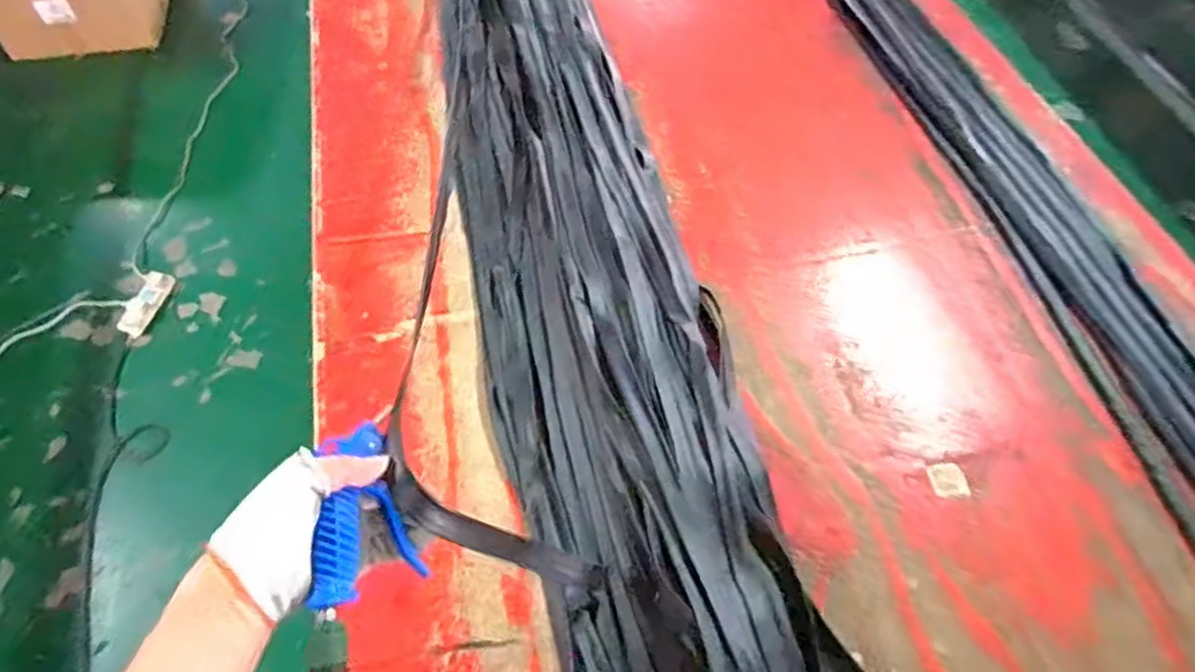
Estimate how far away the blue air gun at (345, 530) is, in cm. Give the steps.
Edges: (356, 428), (356, 598)
Actual size ≈ 13.0 cm
Size in the image = 598 − 428 = 170 px
Focal length ≈ 720 px
Distance from the camera = focal length × actual size ÷ size in the image = 720 × 13.0 ÷ 170 = 55.1 cm
